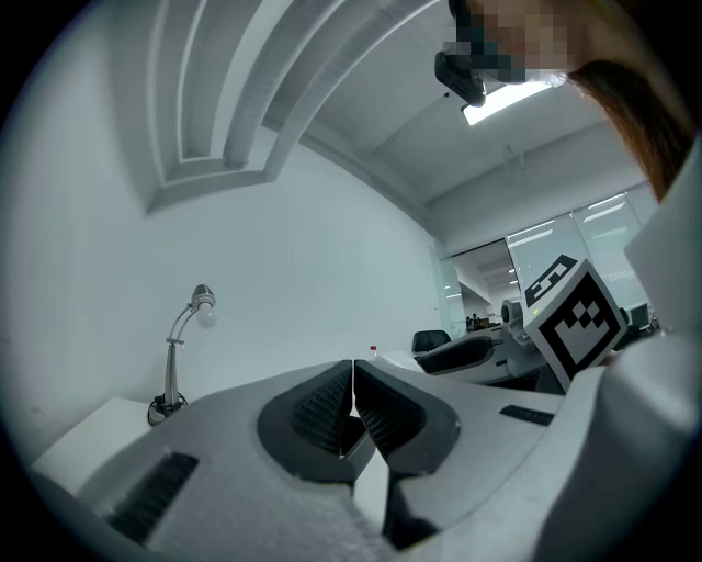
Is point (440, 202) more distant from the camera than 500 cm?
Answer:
No
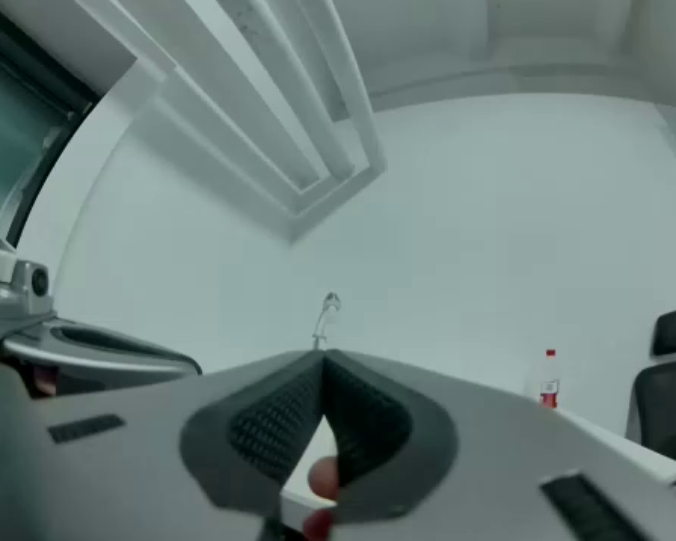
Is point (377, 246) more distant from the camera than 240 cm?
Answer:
No
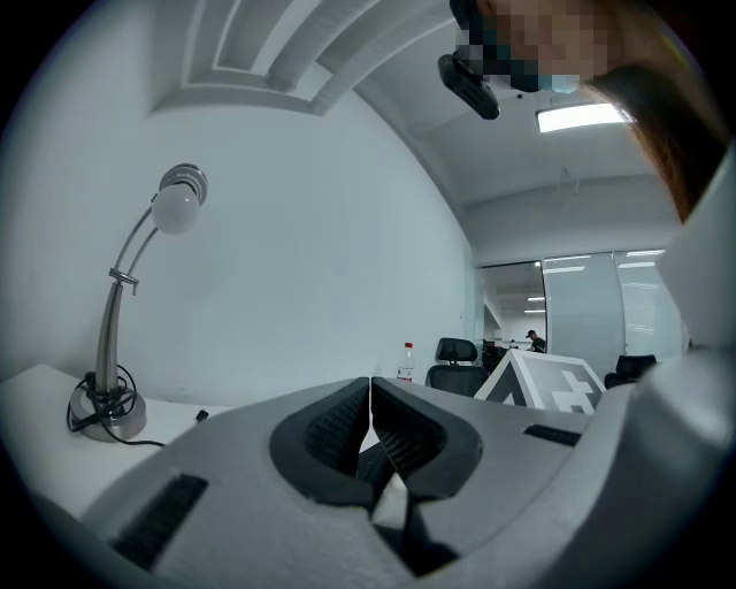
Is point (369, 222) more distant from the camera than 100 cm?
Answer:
No
